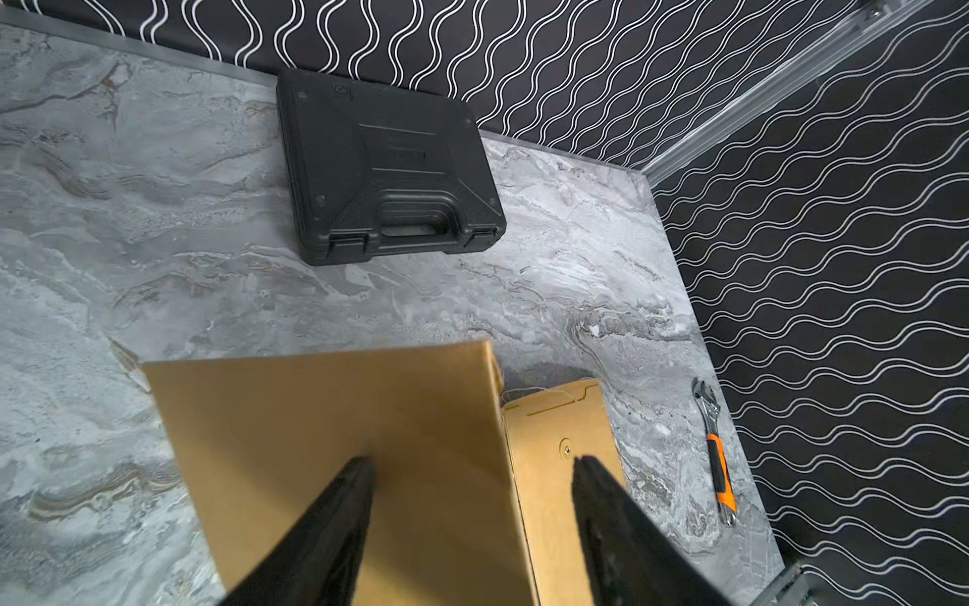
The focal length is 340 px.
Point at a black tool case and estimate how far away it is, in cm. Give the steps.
Pixel: (391, 184)
Edge pixels: (288, 169), (483, 151)
Apparent size = √((483 − 288)² + (169 − 151)²) = 196 px
Physical size ≈ 22.2 cm
Depth = focal length × physical size / apparent size = 340 × 22.2 / 196 = 38.5 cm
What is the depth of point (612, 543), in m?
0.07
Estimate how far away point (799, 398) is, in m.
0.57
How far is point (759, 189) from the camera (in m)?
0.63
